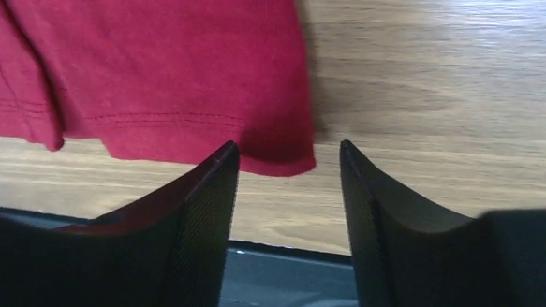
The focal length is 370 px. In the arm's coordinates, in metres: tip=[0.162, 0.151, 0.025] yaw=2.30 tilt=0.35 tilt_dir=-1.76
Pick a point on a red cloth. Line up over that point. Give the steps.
Red cloth: pixel (151, 37)
Spot straight below the gripper: (291, 136)
Error right in the picture ≈ -0.055 m
Error up in the picture ≈ 0.041 m
Picture right, in the arm's axes = (cos(yaw), sin(yaw)) = (cos(2.30), sin(2.30)) = (-0.666, 0.746)
Picture up, in the arm's axes = (-sin(yaw), cos(yaw)) = (-0.746, -0.666)
Move = error right × picture right + error up × picture up = -0.055 × (-0.666, 0.746) + 0.041 × (-0.746, -0.666) = (0.006, -0.068) m
Goal = tip + move = (0.162, 0.151) + (0.006, -0.068) = (0.168, 0.083) m
Distance to move = √(0.006² + (-0.068)²) = 0.068 m
Lined up before moving (within 0.02 m)? 0.068 ≥ 0.02, so no
